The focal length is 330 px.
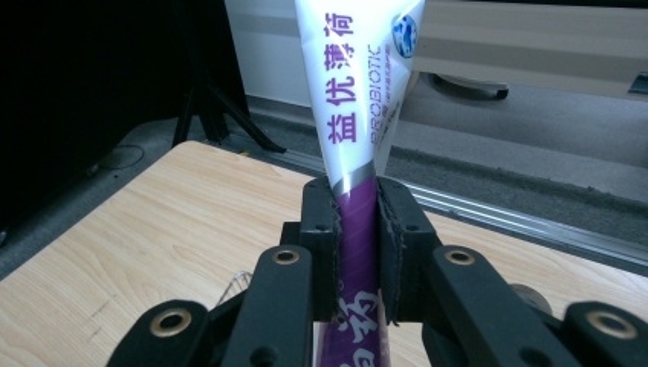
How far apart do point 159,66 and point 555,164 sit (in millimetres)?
1754

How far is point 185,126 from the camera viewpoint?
1.48m

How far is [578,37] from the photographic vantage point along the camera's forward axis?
1015 millimetres

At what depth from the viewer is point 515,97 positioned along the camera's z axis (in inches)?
67.21

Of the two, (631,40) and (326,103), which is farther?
(631,40)

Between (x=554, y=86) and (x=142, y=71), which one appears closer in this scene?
(x=554, y=86)

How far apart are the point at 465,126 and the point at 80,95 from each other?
163.9 cm

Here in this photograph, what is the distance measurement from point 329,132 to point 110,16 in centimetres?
154.4

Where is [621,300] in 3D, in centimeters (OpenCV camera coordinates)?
(29.3, 11.5, 32.5)

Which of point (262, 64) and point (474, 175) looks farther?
point (262, 64)

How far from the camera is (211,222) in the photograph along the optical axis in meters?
0.45

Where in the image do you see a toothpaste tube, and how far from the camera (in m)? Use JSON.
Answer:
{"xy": [355, 92], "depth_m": 0.090}

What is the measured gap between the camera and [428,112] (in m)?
1.67

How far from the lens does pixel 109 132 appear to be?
1433 millimetres

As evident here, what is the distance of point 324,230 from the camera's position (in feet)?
0.25

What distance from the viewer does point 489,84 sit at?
1.68 metres

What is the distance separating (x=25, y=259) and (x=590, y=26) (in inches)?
80.25

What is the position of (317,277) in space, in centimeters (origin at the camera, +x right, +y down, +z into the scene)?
(-0.1, 2.2, 7.8)
